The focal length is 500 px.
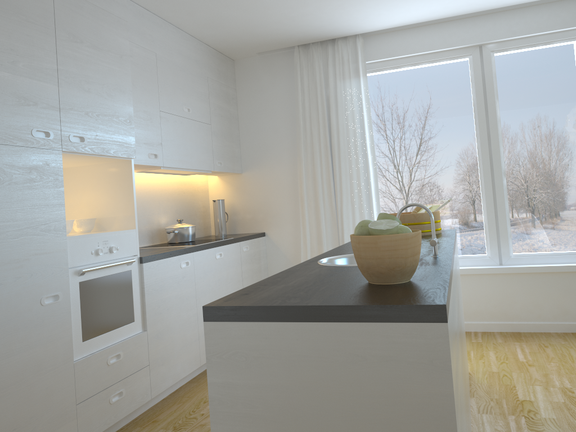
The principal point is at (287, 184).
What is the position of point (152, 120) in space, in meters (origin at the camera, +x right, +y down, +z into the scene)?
(-0.98, -0.46, 3.59)

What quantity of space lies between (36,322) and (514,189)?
3722mm

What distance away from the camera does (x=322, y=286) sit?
4.74ft

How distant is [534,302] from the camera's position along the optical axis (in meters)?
4.12

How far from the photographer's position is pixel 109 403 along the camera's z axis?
8.66 feet

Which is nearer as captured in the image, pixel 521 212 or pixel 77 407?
pixel 77 407

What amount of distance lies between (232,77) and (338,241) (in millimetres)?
1930

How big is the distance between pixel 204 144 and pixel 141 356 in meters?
1.94

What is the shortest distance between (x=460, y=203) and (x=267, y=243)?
6.06ft

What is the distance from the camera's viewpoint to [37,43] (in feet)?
7.84

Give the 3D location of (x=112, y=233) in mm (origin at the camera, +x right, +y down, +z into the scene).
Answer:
(-990, 274, 2812)

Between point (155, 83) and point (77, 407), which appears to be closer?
point (77, 407)

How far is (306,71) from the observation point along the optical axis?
4.76m

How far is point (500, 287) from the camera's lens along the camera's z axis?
420cm

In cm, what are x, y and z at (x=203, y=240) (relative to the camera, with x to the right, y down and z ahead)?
(-71, 47, 422)

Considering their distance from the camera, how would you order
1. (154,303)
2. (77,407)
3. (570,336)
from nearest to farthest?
(77,407) < (154,303) < (570,336)

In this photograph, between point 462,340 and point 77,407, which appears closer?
point 462,340

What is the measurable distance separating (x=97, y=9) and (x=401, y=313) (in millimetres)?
2517

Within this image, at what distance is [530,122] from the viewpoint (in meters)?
4.23

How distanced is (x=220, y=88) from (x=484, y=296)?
300cm

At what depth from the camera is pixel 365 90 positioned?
4.58m

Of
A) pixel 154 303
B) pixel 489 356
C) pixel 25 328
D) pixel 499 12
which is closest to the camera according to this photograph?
pixel 25 328

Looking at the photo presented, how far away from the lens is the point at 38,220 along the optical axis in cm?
230
